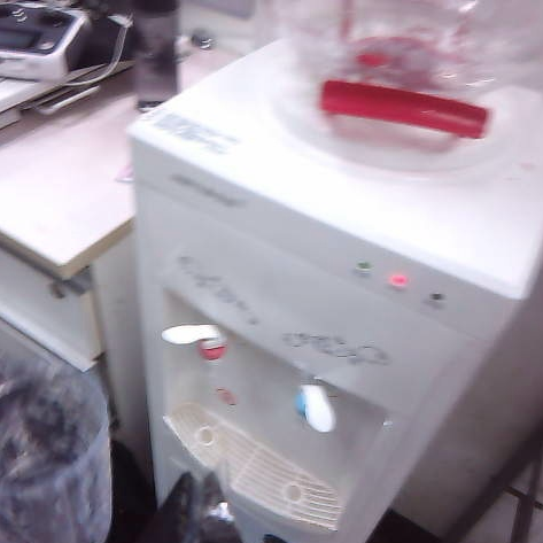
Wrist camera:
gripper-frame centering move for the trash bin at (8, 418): left 11 cm, down 12 cm
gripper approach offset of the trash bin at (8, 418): 13 cm
